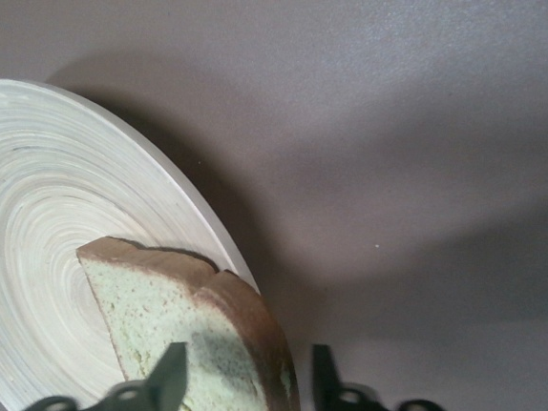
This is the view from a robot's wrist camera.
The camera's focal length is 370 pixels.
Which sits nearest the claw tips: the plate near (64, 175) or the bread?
The bread.
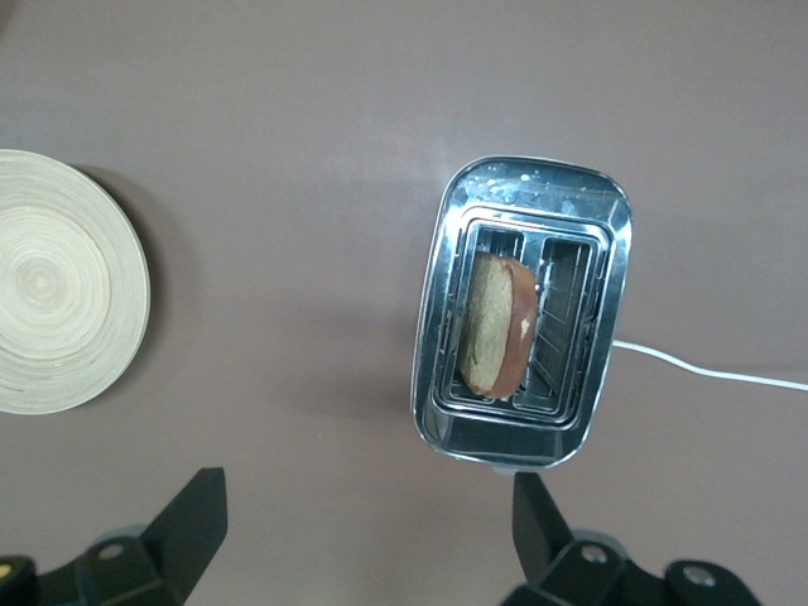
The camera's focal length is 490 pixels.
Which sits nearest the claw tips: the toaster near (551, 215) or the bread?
The bread.
